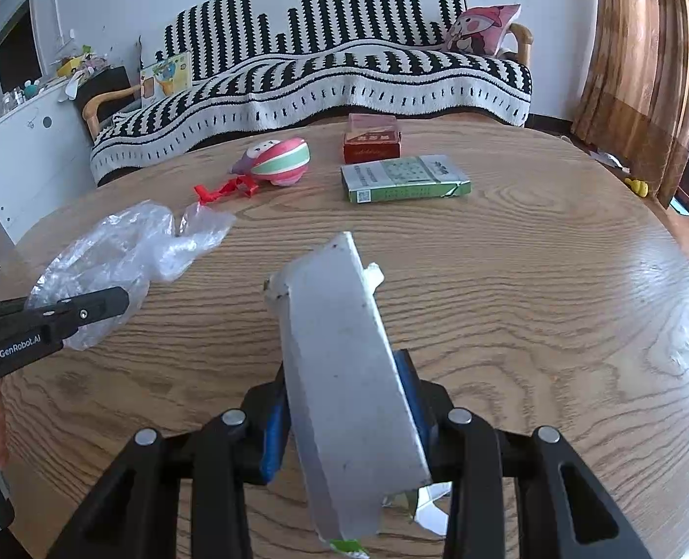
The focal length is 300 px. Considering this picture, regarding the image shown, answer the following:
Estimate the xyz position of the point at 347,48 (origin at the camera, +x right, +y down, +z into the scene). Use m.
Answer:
(0.008, -0.981, 0.998)

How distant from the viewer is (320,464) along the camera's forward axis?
2.80 inches

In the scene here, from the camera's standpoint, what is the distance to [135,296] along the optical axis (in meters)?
0.166

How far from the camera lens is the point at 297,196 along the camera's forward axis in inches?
9.95

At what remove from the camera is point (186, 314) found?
6.93 inches

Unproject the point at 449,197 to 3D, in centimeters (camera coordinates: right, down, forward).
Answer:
(8.5, -6.8, 23.0)

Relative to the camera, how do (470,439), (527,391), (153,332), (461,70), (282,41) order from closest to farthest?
(470,439), (527,391), (153,332), (461,70), (282,41)

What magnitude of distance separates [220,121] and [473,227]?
866mm

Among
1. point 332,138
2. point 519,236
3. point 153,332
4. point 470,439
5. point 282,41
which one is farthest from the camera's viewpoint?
point 282,41

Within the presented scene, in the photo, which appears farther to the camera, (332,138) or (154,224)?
(332,138)

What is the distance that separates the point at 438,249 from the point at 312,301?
0.395 ft

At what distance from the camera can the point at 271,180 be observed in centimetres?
24.6

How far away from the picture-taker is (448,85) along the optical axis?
0.720 metres

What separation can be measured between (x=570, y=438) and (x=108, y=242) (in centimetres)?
29.4

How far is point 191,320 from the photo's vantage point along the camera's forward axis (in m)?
0.173

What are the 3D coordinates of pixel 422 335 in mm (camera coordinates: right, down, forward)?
(40, 29, 150)

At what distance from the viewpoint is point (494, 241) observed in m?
0.191

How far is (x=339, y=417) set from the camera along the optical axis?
0.253 ft

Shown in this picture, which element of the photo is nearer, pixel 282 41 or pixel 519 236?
pixel 519 236

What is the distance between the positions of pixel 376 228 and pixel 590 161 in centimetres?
34.0

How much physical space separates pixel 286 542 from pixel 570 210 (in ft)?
1.023

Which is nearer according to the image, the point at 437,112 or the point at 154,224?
the point at 154,224

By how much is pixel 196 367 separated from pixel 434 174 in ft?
0.733
